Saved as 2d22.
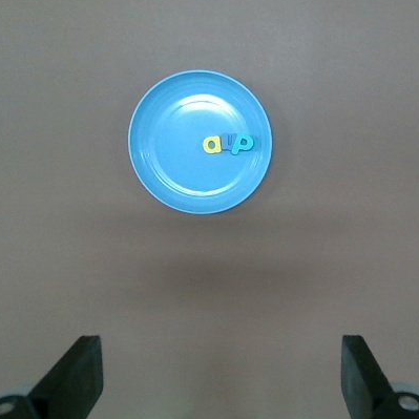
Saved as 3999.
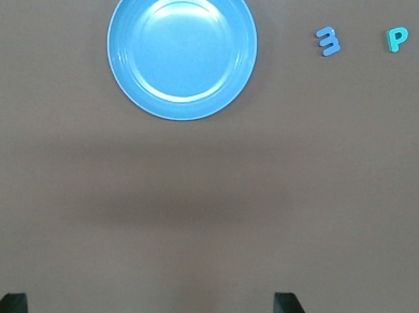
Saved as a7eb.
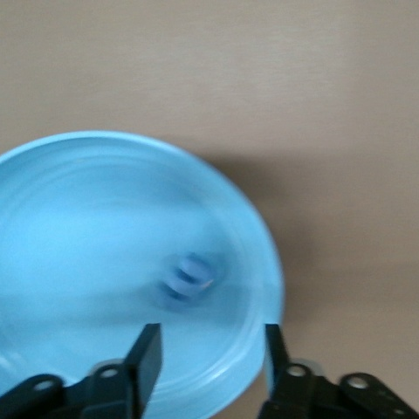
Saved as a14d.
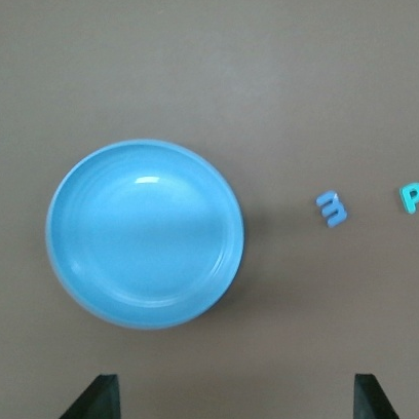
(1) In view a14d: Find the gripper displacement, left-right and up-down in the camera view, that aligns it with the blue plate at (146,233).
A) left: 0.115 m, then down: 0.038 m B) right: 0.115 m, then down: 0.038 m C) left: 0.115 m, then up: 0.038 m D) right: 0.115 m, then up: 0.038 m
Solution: C) left: 0.115 m, then up: 0.038 m
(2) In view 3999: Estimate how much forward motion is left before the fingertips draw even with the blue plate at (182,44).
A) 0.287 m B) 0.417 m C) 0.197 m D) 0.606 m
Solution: B) 0.417 m
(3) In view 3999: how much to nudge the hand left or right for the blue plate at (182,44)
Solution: Right: 0.014 m
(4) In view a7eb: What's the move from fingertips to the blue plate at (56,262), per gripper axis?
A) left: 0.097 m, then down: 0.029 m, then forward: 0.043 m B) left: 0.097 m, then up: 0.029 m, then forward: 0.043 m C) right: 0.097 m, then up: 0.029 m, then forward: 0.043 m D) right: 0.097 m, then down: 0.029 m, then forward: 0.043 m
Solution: B) left: 0.097 m, then up: 0.029 m, then forward: 0.043 m
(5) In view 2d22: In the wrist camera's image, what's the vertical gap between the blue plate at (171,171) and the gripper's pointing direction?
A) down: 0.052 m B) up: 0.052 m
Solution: B) up: 0.052 m
